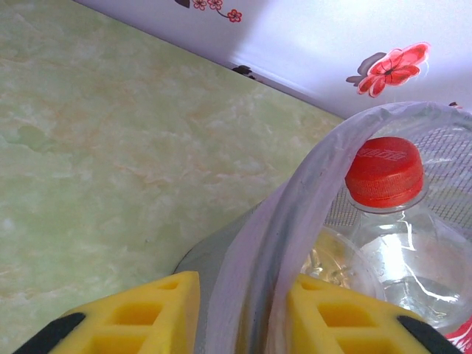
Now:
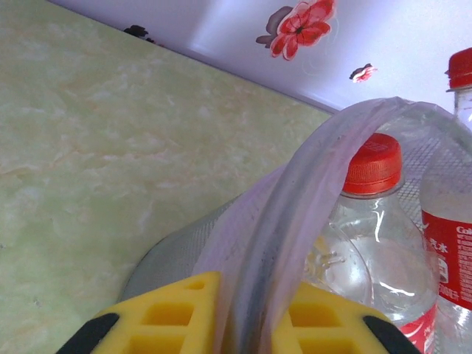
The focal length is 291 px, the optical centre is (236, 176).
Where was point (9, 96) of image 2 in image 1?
[153, 123]
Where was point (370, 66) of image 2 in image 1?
[455, 104]
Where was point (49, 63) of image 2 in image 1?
[181, 96]
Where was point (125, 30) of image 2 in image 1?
[233, 69]
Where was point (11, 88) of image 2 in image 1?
[155, 116]
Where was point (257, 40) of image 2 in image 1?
[347, 80]
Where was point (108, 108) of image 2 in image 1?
[222, 134]
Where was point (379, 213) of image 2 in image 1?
moved
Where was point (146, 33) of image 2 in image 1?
[250, 72]
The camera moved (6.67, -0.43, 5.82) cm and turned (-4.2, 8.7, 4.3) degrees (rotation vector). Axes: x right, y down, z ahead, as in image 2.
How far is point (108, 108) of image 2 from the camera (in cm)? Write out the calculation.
Same point in image 1: (222, 134)
Lens distortion: small
With the camera's turn undone = (222, 134) rotated by (4.2, -8.7, -4.3) degrees = (172, 114)
Shift in x = 172 - 108 = 64 px
Pixels from centre = 172 - 236 = -64 px
Depth = (focal length * move right - pixels from centre * move ahead) / shift = (291 * 6.67 - (-64) * 5.82) / 64 = (1940.97 - (-372.48)) / 64 = 2313.45 / 64 = 36.1 cm
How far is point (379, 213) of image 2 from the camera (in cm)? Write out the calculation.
Same point in image 1: it moved, so can't triangulate
Depth by eye ≈ 13.7 cm
